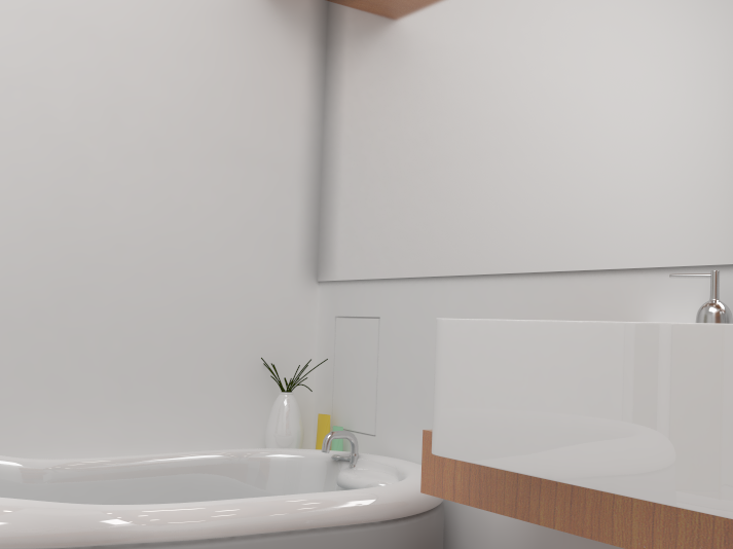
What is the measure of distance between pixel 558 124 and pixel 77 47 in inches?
51.2

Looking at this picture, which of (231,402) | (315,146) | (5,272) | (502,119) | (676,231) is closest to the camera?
(676,231)

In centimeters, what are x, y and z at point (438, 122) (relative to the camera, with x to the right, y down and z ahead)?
(19, -40, 238)

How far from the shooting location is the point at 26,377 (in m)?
2.38

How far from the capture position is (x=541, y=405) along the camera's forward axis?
1245 mm

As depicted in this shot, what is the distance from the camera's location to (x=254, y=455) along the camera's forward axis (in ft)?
8.02

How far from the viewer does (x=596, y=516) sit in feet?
4.56

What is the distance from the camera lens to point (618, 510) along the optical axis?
4.45 feet

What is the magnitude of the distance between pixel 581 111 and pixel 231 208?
3.77 ft

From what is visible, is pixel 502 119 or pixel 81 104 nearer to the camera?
pixel 502 119

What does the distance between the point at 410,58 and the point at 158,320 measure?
1003 millimetres

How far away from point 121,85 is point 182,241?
449 millimetres

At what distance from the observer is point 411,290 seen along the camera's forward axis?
244 centimetres

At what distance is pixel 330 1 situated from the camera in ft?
9.48

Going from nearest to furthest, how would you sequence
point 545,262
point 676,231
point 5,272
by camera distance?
point 676,231 → point 545,262 → point 5,272

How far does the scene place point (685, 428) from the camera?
104 cm

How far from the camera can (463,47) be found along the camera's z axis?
2.31 meters

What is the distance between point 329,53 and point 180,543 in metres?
1.70

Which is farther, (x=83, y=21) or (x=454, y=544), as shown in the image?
(x=83, y=21)

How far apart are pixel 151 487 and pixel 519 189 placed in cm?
116

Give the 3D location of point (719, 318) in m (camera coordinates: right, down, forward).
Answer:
(0.61, 0.08, 1.54)

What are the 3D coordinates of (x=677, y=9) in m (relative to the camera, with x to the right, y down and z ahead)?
(0.61, -0.52, 1.75)
